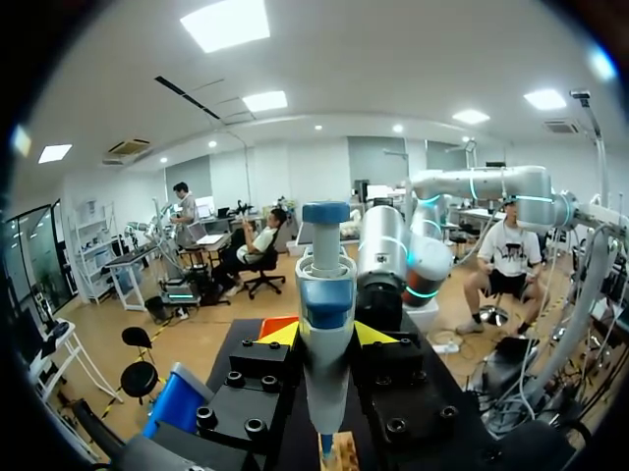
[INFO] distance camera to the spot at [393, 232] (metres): 0.39
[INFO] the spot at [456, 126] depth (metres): 3.40
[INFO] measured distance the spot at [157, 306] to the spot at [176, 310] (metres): 0.26
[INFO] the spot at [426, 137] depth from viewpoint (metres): 4.80
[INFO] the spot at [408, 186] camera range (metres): 2.14
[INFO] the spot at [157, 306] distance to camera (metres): 1.78
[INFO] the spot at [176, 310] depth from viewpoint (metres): 1.99
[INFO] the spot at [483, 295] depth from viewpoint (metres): 1.97
